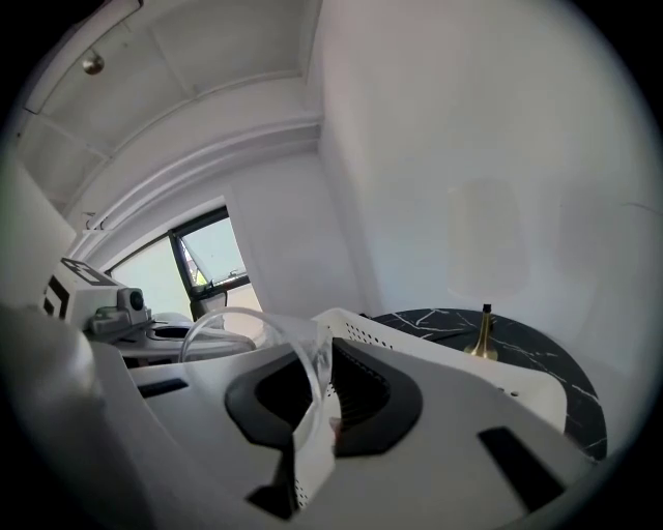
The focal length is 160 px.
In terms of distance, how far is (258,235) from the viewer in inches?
55.32

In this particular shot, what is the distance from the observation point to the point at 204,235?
1.548 m

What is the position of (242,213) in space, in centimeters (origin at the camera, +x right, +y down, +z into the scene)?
(-84.6, -46.8, 134.3)

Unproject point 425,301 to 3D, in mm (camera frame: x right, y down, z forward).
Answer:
(467, 195, 704)

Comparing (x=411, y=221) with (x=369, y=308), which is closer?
(x=411, y=221)

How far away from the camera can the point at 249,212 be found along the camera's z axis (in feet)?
4.441

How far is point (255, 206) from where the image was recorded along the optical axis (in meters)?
1.357

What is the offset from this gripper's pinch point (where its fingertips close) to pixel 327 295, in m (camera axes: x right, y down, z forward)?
(-0.033, 0.294, 1.527)

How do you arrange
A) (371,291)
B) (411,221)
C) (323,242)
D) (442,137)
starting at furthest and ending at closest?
(323,242), (371,291), (411,221), (442,137)

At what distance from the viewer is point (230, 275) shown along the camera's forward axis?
171.2 cm

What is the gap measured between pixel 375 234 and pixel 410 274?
349 mm

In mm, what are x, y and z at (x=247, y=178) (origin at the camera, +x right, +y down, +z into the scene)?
(-813, -812, 1296)

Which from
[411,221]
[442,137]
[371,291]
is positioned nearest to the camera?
[442,137]

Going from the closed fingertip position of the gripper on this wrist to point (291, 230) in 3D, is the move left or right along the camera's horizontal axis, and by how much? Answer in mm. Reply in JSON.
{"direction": "left", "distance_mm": 377}

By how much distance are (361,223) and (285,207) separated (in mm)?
762

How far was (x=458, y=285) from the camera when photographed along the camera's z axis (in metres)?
0.485

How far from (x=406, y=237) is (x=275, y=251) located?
118.0 cm

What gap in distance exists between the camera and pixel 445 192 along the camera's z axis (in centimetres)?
41.8

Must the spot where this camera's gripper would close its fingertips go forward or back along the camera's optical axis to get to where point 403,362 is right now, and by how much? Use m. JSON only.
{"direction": "back", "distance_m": 0.046}

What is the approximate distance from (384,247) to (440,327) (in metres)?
0.598

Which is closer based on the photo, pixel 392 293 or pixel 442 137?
pixel 442 137

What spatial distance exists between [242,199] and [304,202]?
1.947ft

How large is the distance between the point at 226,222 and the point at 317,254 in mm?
1131

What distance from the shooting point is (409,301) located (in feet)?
2.755

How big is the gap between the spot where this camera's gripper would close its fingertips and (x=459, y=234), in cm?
55.1

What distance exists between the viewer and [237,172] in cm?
126.5
